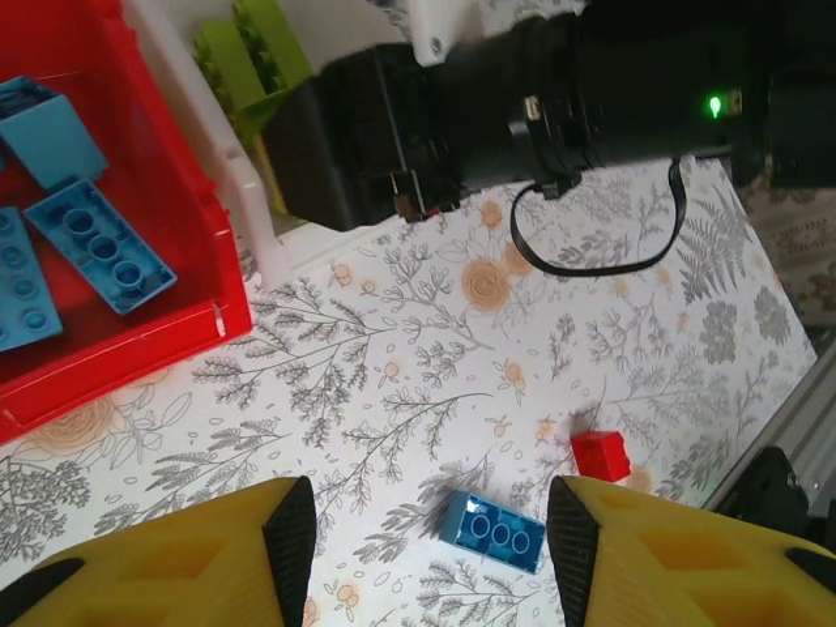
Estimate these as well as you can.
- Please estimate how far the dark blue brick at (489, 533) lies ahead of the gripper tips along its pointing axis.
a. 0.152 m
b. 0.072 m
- a
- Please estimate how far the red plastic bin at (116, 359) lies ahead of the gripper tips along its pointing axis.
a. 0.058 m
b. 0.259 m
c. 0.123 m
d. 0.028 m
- c
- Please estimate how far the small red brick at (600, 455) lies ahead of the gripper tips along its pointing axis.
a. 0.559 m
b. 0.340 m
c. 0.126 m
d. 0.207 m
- d
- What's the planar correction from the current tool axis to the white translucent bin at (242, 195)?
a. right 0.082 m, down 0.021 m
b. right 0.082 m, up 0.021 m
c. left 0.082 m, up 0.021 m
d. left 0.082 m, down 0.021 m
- c
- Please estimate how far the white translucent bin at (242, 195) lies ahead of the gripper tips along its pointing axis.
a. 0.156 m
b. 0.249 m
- a
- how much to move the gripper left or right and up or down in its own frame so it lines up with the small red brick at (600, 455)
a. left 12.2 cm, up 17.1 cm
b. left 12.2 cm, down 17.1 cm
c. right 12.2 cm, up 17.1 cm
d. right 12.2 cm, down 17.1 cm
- d
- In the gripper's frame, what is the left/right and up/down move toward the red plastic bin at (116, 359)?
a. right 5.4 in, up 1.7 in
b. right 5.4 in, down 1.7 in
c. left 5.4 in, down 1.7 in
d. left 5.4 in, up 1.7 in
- c
